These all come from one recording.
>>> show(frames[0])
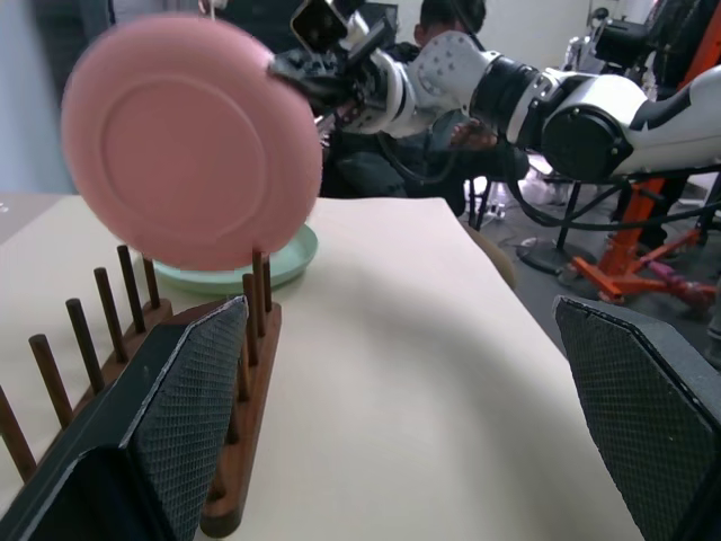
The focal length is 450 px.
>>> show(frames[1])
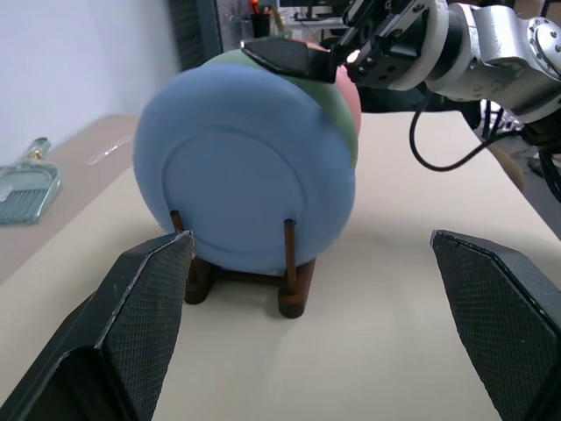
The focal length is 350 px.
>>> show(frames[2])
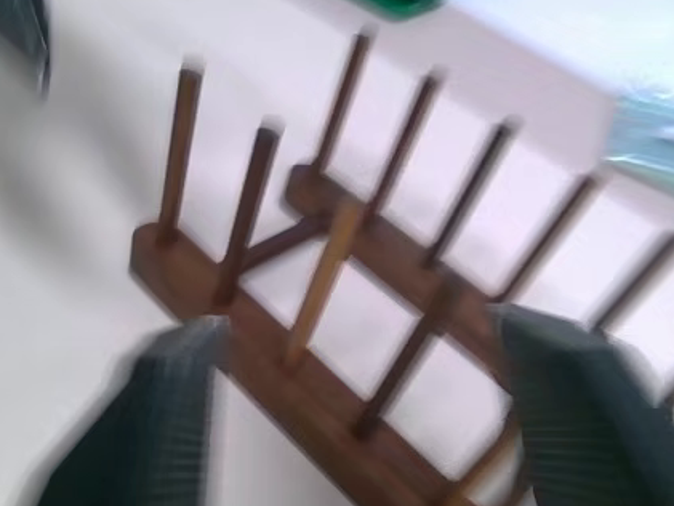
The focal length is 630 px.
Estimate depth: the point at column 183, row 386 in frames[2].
3.0 inches.

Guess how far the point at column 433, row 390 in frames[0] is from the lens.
13.8 inches.

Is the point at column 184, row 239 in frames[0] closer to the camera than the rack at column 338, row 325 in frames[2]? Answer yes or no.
No.

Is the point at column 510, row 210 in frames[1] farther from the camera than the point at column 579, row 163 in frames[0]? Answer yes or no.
Yes.

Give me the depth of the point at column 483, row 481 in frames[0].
11.0 inches.

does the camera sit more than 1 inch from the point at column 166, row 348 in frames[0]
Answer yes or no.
Yes.

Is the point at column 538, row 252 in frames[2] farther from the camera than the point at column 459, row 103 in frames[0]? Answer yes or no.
No.

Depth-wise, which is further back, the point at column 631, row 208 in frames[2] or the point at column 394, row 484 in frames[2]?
The point at column 631, row 208 in frames[2].

